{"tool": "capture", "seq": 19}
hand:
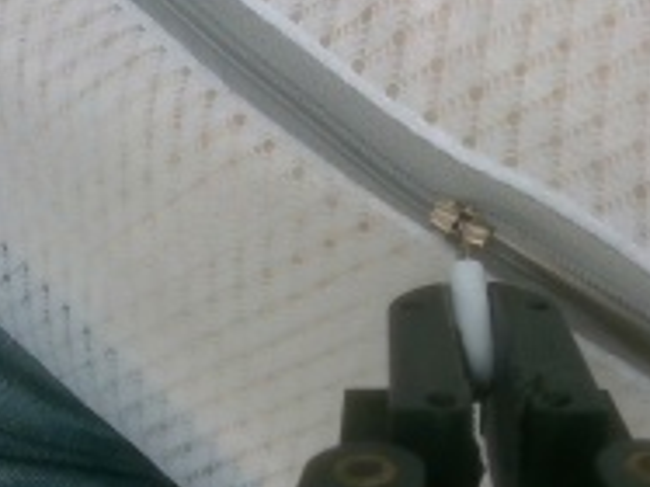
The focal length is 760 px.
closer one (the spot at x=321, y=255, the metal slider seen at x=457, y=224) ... The metal slider seen at x=457, y=224
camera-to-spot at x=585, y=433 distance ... 2.9 inches
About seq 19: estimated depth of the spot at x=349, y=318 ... 6.2 inches
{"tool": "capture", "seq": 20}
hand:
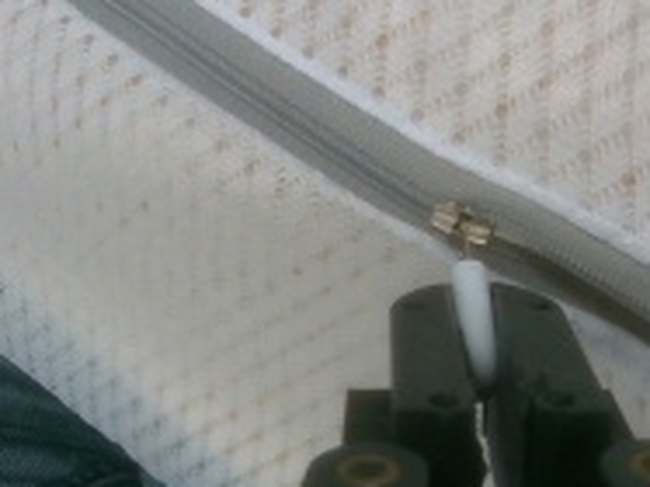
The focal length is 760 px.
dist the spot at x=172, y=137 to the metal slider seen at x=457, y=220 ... 2.7 inches
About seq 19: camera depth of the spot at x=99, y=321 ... 7.2 inches
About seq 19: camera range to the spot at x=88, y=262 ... 7.1 inches
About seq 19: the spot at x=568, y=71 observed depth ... 5.5 inches
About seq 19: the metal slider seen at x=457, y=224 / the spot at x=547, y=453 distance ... 2.6 inches
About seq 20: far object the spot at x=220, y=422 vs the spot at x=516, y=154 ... The spot at x=220, y=422
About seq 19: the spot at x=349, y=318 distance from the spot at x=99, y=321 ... 2.5 inches
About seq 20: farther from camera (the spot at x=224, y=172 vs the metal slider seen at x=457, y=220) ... The spot at x=224, y=172
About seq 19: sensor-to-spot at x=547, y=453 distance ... 2.9 inches
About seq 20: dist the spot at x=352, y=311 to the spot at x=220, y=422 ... 1.6 inches
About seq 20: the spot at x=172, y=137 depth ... 6.7 inches
